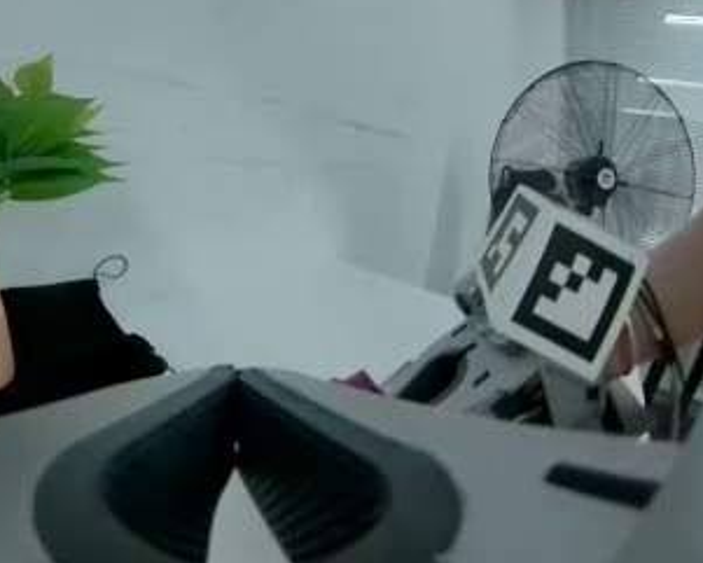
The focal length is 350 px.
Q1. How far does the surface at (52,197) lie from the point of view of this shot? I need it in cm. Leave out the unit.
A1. 17.5

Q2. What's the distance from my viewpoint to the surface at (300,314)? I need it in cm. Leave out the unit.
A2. 52.4

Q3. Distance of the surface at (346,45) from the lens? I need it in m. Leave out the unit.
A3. 0.627

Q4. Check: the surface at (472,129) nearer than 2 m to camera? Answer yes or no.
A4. yes

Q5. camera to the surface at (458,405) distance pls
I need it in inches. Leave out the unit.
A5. 8.1

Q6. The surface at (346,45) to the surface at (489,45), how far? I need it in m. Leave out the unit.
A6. 1.214

